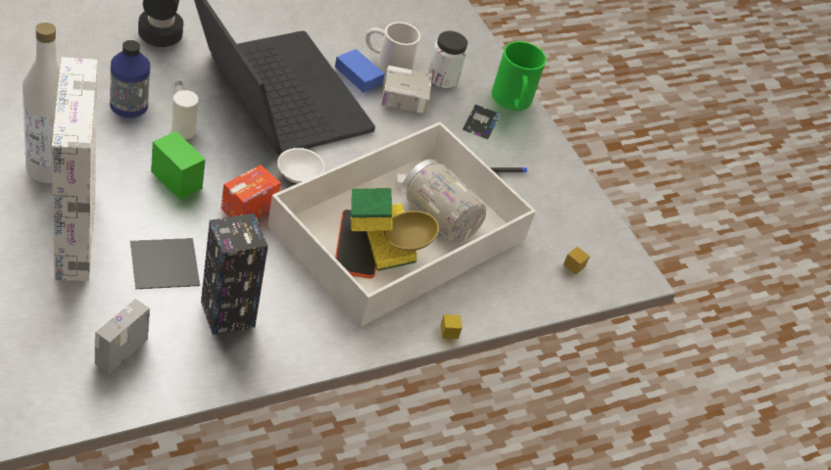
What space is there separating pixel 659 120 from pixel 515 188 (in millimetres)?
1699

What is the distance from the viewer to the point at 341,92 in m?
2.449

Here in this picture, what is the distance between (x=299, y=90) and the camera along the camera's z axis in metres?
2.428

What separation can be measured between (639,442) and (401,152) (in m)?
1.160

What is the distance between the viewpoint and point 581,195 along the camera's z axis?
2397 millimetres

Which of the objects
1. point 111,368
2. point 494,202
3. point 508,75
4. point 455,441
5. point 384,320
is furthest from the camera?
point 455,441

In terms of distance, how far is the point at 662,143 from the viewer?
388.4 cm

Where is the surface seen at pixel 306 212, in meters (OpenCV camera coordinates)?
(-0.190, -0.038, 2.227)

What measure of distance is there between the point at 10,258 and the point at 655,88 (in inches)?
99.05

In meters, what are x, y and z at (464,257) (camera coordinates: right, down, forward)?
(0.084, 0.037, 2.167)

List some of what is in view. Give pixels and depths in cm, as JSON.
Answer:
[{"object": "box", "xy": [360, 70], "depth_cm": 247.9}, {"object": "bowl", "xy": [413, 230], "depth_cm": 217.0}]

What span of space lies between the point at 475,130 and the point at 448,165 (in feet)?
0.426

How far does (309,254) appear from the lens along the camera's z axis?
2.120m

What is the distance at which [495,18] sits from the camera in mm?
4158

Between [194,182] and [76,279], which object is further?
[194,182]

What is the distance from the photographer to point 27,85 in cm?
203.0

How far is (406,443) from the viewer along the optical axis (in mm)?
2961

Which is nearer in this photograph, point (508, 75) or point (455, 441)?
point (508, 75)
